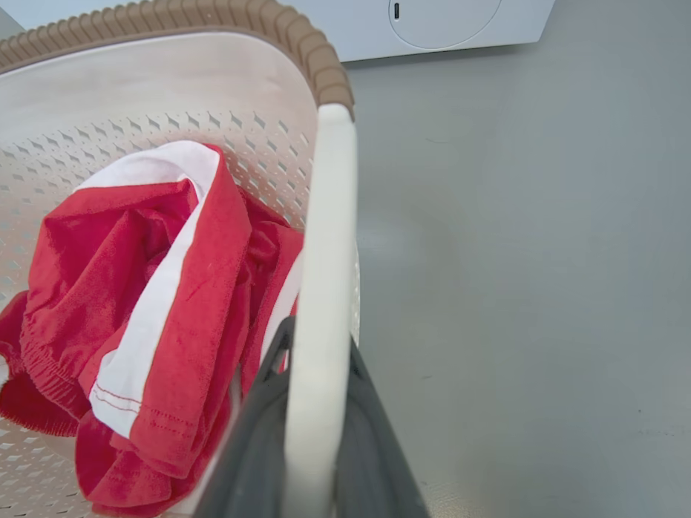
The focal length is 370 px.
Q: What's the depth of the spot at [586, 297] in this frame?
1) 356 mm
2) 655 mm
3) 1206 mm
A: 1
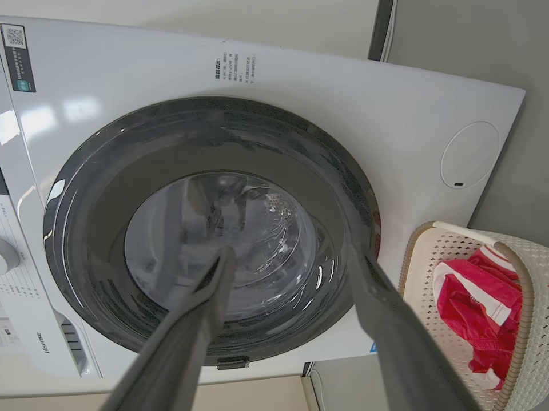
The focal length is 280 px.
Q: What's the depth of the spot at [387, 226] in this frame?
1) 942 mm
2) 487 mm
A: 2
